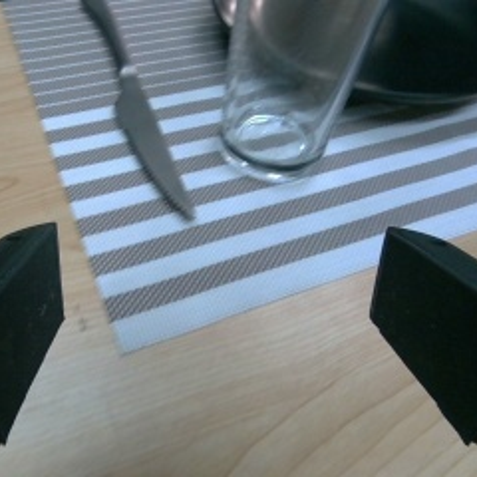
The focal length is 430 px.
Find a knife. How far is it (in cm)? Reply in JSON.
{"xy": [134, 112], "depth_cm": 25.1}
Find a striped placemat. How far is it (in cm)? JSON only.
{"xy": [438, 171], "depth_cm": 23.9}
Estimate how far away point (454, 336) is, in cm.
7.8
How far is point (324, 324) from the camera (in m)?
0.179
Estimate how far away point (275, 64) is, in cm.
18.1
